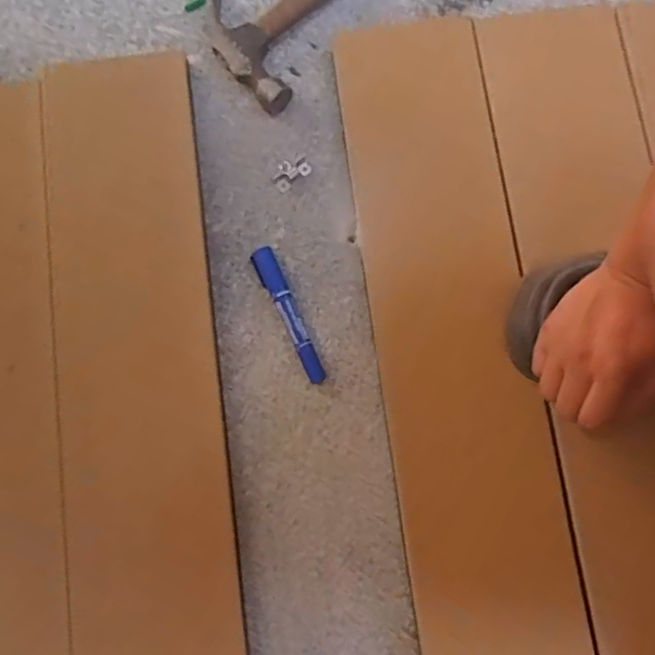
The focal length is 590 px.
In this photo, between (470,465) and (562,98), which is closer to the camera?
(470,465)

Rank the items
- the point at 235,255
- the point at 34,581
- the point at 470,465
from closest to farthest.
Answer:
the point at 470,465 < the point at 235,255 < the point at 34,581

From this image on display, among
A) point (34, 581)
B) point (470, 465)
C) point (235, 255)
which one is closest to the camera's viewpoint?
point (470, 465)

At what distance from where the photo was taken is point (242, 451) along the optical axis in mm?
556

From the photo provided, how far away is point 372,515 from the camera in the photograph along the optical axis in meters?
0.545

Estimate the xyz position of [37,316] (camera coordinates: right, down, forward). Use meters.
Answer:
(-0.303, -0.011, 0.614)

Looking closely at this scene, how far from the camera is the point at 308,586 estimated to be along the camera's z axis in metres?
0.532

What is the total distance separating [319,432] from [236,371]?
0.099m

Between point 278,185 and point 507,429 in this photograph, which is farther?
point 278,185

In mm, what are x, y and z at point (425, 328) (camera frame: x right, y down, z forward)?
(91, 1, 547)

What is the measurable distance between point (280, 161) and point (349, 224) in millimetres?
98

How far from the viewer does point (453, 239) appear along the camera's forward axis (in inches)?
21.99

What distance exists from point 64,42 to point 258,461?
490 millimetres

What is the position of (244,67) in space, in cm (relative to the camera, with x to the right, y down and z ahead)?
(-8.5, -26.6, 60.0)

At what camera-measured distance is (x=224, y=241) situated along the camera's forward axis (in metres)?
0.588

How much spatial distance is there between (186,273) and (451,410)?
28.4 centimetres

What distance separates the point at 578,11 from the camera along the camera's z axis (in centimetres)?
61.8

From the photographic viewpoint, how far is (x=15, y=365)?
609 millimetres

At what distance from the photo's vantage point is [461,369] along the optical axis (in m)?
0.539

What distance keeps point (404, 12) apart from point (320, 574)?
23.12 inches

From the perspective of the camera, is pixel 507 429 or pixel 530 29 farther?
pixel 530 29

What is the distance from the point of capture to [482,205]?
56.8 cm

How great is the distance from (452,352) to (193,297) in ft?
0.831
